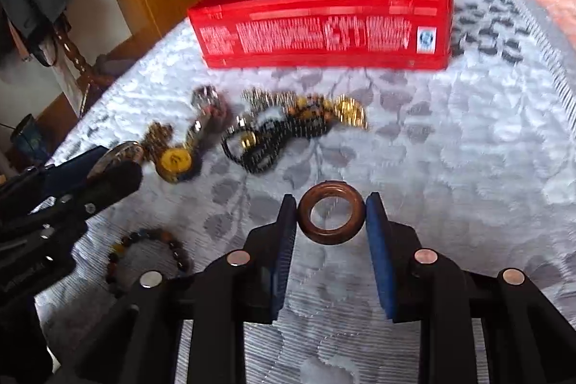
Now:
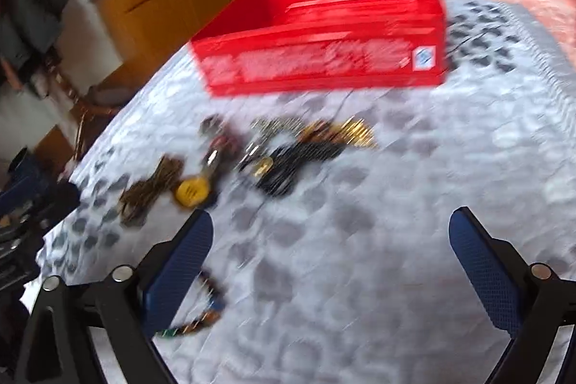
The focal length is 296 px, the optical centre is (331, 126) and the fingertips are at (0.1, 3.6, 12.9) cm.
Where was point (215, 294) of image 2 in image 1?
[182, 269]
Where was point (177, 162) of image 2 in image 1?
[165, 131]
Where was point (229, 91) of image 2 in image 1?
[225, 62]
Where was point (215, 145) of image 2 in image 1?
[202, 116]
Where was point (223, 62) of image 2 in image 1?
[220, 33]
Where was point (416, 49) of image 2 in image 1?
[418, 30]
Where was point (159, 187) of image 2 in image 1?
[145, 155]
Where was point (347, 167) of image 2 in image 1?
[335, 146]
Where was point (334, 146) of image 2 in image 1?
[323, 124]
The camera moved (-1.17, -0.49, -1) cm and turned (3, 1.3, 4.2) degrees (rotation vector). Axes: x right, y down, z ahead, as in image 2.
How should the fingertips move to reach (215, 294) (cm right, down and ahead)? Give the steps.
Same point in image 1: (182, 269)
Lens distortion: too large to triangulate
Depth by eye ≈ 14.3 cm
Right of the camera ≈ -6.8 cm
Down from the camera ≈ 9.9 cm
Offset = (right, down, depth) − fingertips = (-6.8, 9.9, 14.3) − (0.1, 3.6, 12.9) = (-6.9, 6.3, 1.4) cm
Between the fingers? no
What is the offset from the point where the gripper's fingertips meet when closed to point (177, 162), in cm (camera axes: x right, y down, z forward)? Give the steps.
Same point in image 1: (165, 131)
Lens distortion: too large to triangulate
Depth by eye ≈ 22.6 cm
Right of the camera ≈ -13.1 cm
Down from the camera ≈ 3.1 cm
Offset = (right, down, depth) − fingertips = (-13.1, 3.1, 22.6) − (0.1, 3.6, 12.9) = (-13.2, -0.5, 9.7) cm
Between the fingers? no
